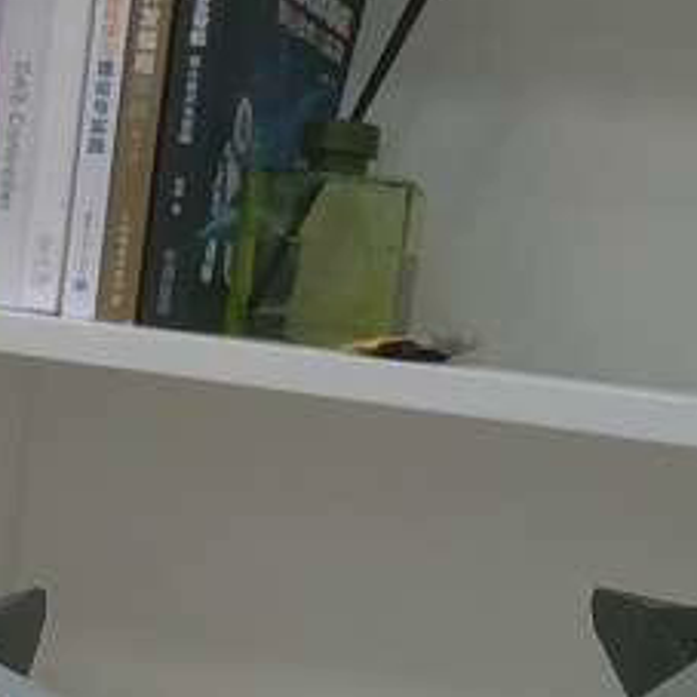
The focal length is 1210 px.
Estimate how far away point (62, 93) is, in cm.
58.7
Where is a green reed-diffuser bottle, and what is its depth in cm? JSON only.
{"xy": [327, 250], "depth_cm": 61.4}
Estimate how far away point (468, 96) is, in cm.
72.0
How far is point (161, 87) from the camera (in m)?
0.573
